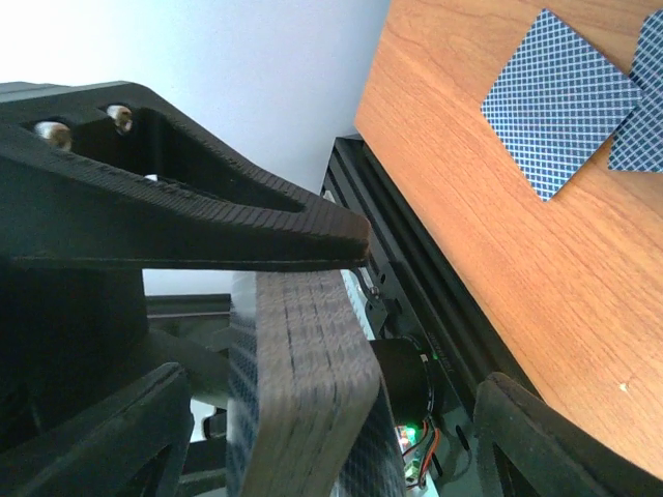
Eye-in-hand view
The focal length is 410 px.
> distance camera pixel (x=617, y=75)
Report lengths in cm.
17.1 centimeters.
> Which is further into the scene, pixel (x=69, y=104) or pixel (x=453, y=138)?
Pixel (x=453, y=138).
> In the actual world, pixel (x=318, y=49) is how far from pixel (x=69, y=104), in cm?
38.9 centimeters.
